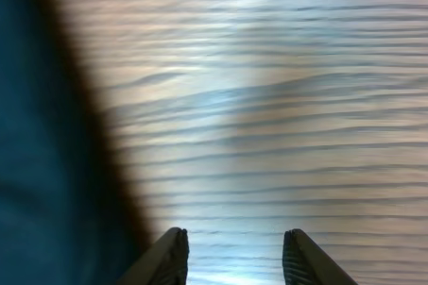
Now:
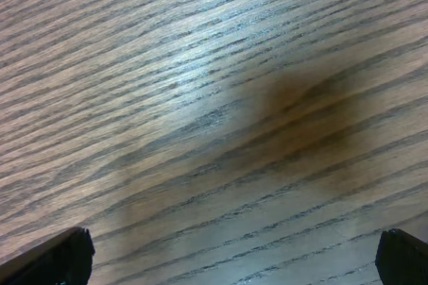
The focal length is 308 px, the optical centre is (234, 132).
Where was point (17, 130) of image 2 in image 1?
[397, 29]
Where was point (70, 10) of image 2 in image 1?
out of view
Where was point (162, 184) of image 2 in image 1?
out of view
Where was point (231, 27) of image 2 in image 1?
out of view
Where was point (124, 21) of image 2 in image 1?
out of view
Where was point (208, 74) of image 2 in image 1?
out of view
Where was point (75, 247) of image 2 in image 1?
on the gripper
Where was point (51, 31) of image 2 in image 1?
out of view
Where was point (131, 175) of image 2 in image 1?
out of view
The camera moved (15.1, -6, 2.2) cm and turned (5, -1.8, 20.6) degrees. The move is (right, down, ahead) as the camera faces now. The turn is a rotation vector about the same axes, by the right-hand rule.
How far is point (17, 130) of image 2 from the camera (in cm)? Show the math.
Match in image 1: (397, 29)
Lens distortion: small
Without the rotation = (397, 29) rotated by (-5, 1.8, -20.6) degrees = (362, 5)
Parallax in x = 362 - 17 = 345 px
Pixels from centre = 362 - 234 = 128 px
Depth = (focal length · move right - pixels from centre · move ahead) / parallax = (308 · 15.1 - 128 · 2.2) / 345 = (4650.8 - 281.6) / 345 = 4369.2 / 345 = 12.7 cm
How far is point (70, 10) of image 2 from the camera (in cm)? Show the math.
Match in image 1: out of view, so can't triangulate
Estimated depth ≈ 11.5 cm
